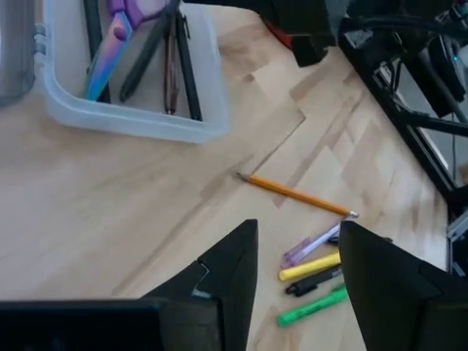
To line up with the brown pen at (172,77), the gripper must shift left.
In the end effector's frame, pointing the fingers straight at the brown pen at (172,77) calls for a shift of 9.9 centimeters to the left and 4.4 centimeters up.
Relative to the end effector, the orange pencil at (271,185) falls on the left.
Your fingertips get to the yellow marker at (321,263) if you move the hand 4.0 centimeters to the right, 13.2 centimeters down and 17.1 centimeters forward.
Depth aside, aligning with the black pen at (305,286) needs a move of 2.2 centimeters to the right and 13.7 centimeters down.
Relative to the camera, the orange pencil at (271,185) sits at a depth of 31.9 centimeters.
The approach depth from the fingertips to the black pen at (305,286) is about 14.3 centimeters.
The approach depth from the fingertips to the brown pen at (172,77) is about 19.7 centimeters.
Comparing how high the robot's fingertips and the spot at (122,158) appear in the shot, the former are lower.
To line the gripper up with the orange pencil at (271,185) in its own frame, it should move 1.0 centimeters to the left and 6.0 centimeters down.
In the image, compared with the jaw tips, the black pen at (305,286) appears lower.
